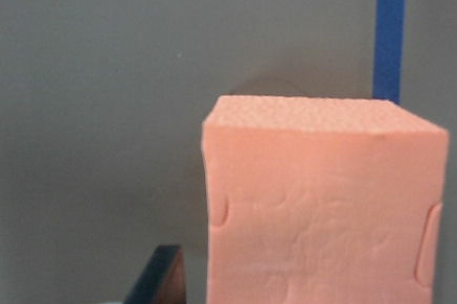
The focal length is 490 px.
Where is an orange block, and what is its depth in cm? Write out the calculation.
Pixel: (325, 187)
Edge pixels: (209, 231), (437, 231)
Apparent span = 437 - 209 = 228 px
True span ≈ 5.3 cm
Distance from the camera = focal length * true span / apparent span = 490 * 5.3 / 228 = 11.4 cm
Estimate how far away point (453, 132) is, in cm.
17.8
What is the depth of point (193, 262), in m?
0.182
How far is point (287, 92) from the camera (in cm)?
17.2
